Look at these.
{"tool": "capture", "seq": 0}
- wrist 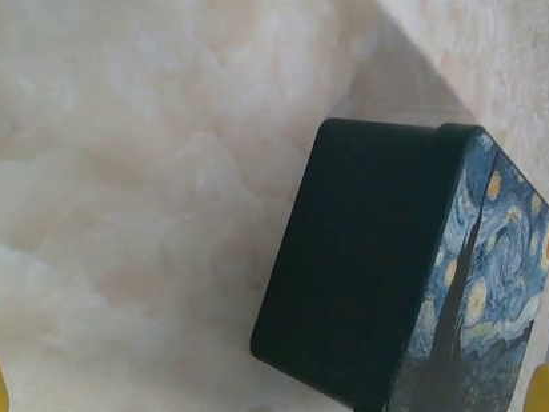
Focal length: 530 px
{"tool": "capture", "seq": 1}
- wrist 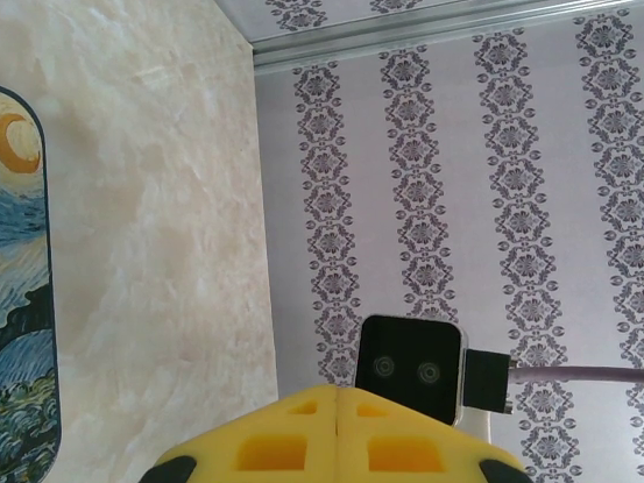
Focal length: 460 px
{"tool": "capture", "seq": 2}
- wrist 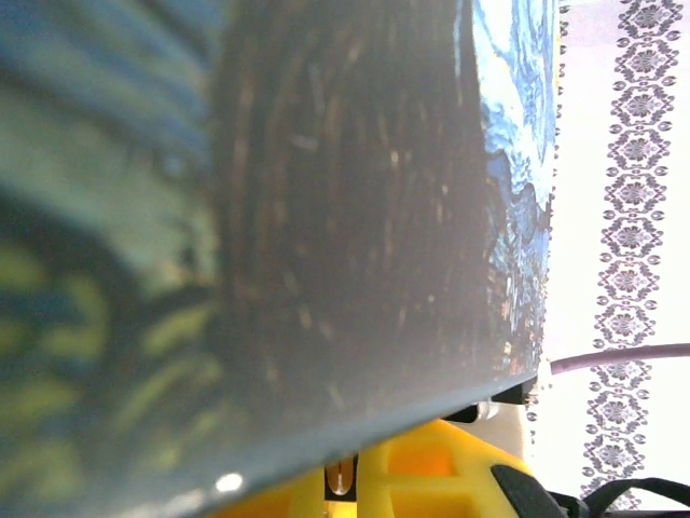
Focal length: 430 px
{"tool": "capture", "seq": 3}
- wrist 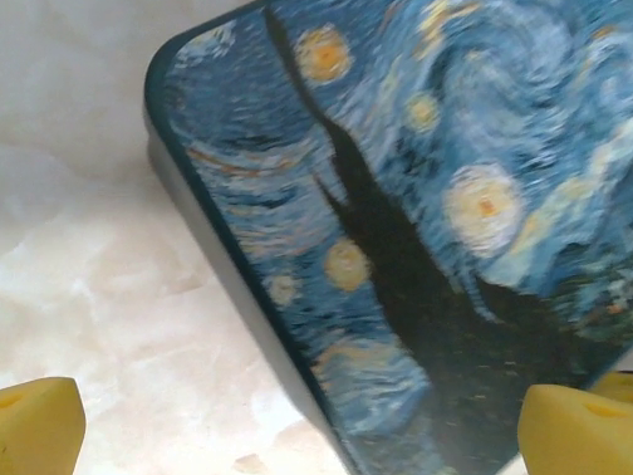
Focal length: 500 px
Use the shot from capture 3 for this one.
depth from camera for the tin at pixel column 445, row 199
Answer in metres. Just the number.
0.122
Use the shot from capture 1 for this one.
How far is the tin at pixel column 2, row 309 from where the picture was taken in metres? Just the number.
0.141
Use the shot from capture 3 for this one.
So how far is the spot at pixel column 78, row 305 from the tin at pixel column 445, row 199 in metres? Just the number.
0.121
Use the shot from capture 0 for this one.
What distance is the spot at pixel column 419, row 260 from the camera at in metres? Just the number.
0.204
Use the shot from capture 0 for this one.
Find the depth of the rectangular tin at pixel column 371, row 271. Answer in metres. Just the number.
0.216
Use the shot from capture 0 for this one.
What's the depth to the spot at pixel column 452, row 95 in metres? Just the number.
0.357
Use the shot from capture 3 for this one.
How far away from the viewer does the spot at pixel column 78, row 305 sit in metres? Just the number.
0.160
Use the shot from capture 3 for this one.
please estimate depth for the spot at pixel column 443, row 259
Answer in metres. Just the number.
0.122
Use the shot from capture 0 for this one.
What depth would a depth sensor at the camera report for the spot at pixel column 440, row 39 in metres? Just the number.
0.330
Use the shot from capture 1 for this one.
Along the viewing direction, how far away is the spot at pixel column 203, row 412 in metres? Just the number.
0.401
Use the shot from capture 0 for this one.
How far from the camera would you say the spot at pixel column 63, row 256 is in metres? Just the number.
0.169
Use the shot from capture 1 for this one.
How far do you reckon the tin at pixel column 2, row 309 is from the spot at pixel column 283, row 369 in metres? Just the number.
0.559
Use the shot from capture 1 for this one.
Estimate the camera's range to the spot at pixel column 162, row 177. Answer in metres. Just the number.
0.379
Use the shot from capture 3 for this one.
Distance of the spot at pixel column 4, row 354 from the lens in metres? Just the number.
0.153
